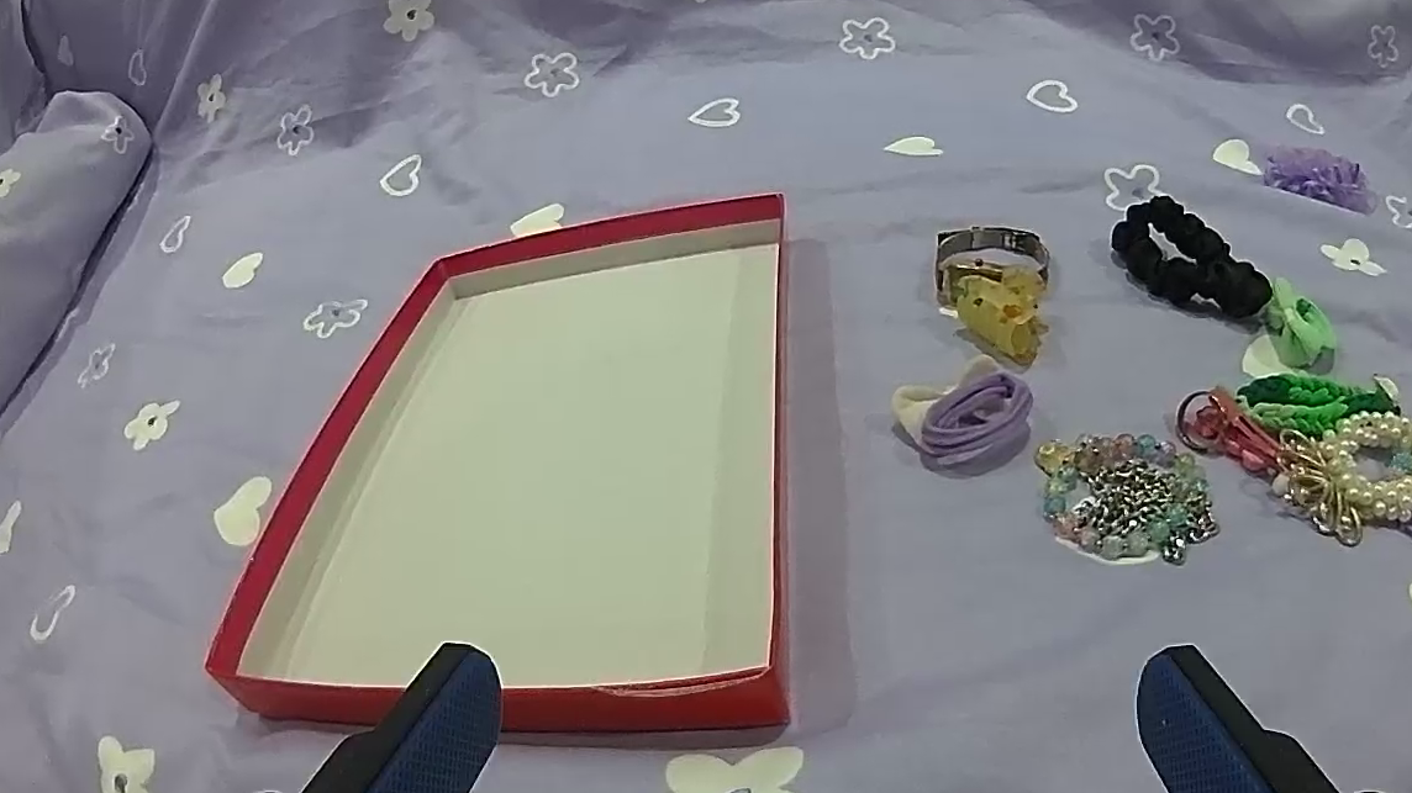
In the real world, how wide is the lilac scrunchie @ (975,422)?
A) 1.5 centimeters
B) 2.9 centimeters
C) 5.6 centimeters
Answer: B)
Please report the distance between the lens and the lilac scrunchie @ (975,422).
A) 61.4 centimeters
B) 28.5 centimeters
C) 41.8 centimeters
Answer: B)
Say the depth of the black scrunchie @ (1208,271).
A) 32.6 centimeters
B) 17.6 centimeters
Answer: A)
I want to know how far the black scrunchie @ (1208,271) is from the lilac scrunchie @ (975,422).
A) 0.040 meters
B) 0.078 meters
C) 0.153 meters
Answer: C)
